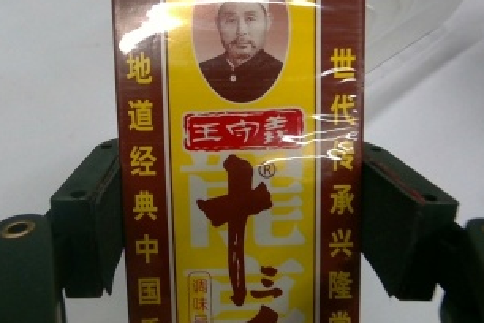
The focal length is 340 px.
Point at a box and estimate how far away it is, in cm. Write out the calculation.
Location: (238, 143)
Edges: (121, 142), (361, 142)
Span in the image = 361 − 121 = 240 px
Physical span ≈ 5.2 cm
Depth = focal length × physical span ÷ span in the image = 340 × 5.2 ÷ 240 = 7.4 cm
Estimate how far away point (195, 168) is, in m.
0.074
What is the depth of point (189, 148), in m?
0.073
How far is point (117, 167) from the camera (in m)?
0.075
